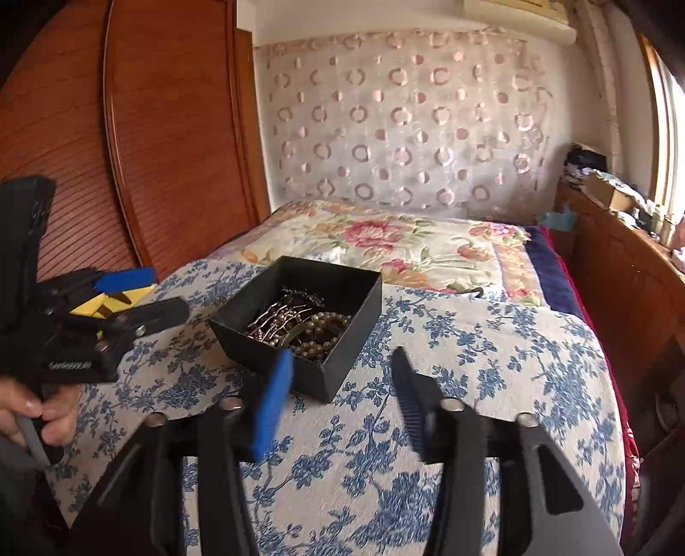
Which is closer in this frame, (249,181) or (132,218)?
(132,218)

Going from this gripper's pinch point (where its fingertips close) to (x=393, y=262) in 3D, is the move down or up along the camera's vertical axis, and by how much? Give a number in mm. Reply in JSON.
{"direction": "up", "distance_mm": 131}

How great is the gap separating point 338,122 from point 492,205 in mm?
1368

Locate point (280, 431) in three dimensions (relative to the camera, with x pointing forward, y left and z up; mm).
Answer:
(190, 50, -117)

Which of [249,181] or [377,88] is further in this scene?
[377,88]

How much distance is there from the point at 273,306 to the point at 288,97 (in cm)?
219.4

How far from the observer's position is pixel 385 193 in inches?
79.01

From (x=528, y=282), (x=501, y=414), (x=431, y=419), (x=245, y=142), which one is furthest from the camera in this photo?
(x=245, y=142)

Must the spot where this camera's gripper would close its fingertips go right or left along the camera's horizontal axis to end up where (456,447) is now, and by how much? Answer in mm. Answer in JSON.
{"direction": "right", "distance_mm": 30}

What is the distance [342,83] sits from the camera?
61.98 inches

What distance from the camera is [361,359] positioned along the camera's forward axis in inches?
9.80

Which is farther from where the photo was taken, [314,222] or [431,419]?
[314,222]

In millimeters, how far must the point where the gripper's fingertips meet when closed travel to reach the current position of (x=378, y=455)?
100

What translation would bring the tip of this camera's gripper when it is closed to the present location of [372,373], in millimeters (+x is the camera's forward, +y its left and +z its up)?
(104, -27, -42)

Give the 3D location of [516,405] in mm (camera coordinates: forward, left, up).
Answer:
(180, -156, -104)

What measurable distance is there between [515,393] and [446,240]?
991 millimetres

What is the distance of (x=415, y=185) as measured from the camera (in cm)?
189.3

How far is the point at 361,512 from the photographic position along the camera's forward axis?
13.1cm

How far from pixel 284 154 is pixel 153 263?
5.441 feet

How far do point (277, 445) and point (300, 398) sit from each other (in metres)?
0.049

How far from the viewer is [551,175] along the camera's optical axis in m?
1.396

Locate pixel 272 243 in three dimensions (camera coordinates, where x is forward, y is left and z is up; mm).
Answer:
(1078, 291, 192)

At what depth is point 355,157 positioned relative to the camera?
1911 millimetres

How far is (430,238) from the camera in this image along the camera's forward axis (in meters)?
1.114

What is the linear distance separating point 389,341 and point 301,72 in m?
2.266

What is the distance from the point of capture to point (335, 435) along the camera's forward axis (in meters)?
0.186

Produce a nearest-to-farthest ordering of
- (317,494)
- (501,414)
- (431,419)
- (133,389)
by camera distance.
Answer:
1. (431,419)
2. (317,494)
3. (501,414)
4. (133,389)
